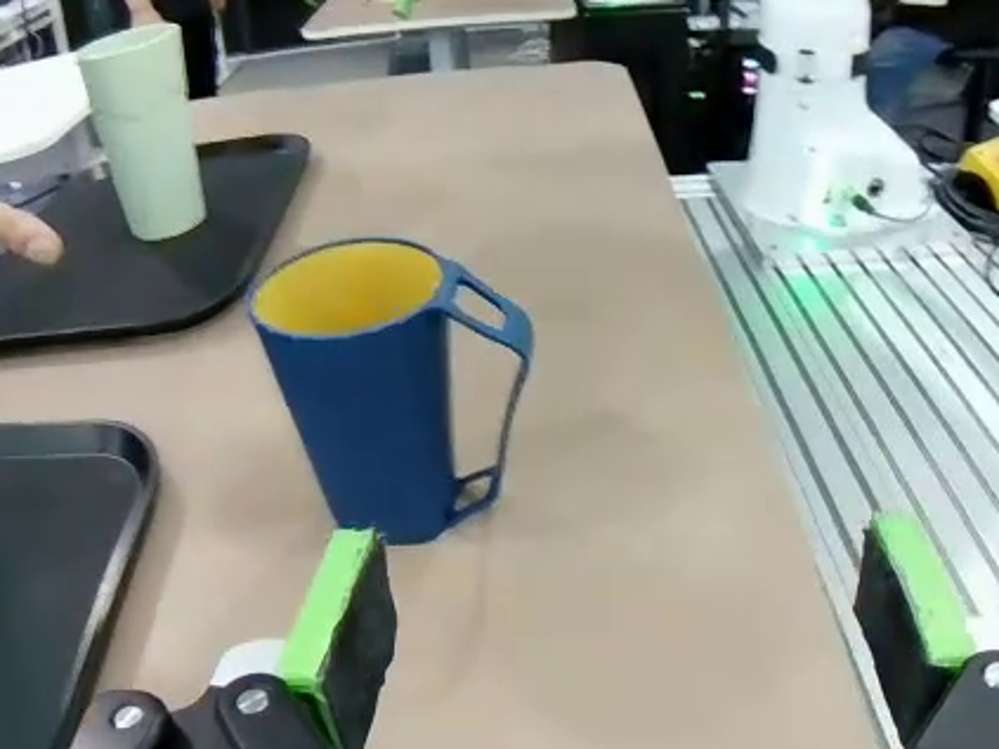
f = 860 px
Operator: Give your best guess for how wide the mug at (360, 339) is.
Robot: 0.102 metres.
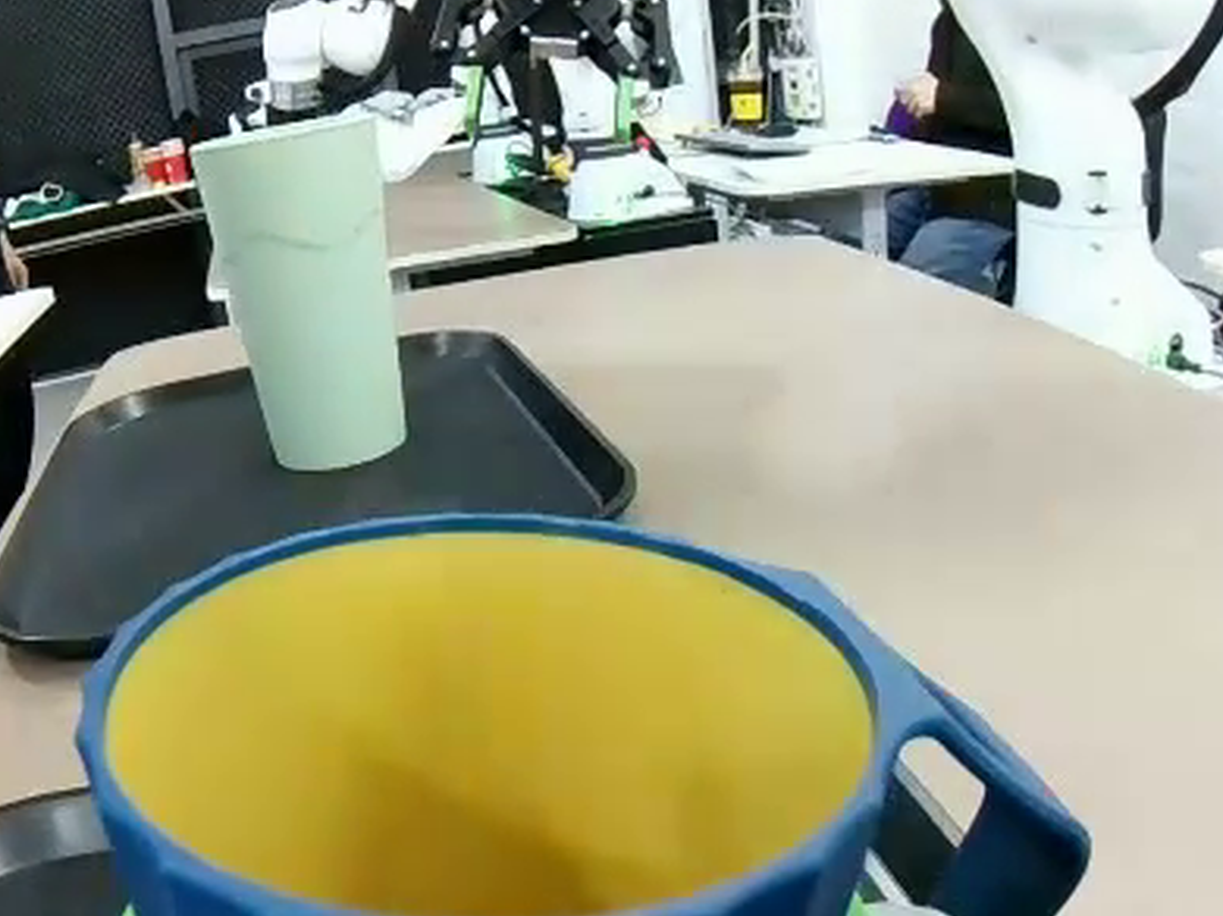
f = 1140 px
Operator: Give your best guess for how wide the mint-green tumbler is.
Robot: 0.075 metres.
